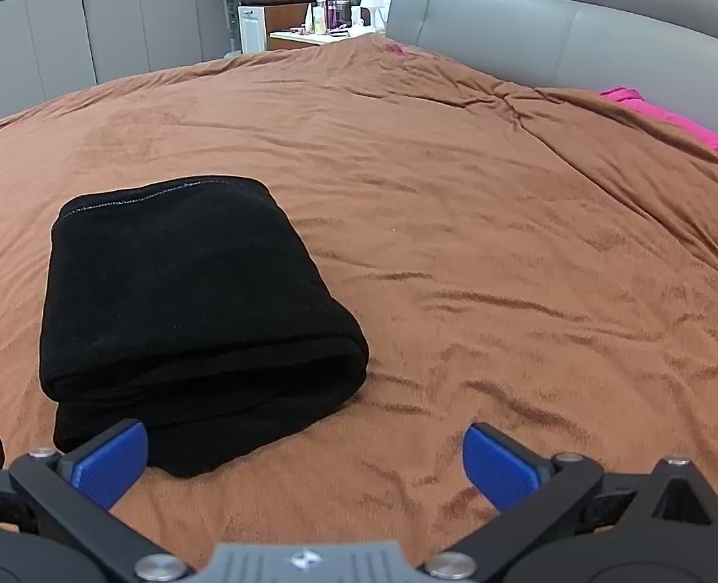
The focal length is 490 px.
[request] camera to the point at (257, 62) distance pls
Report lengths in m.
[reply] Approximately 1.378 m
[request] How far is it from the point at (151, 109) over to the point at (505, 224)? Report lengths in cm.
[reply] Approximately 87.9 cm
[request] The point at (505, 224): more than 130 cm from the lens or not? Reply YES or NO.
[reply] NO
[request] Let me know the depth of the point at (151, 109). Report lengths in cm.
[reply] Approximately 104.7 cm
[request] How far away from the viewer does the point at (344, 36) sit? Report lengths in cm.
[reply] Approximately 187.2 cm
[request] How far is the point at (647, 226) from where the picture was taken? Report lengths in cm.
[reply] Approximately 58.3 cm
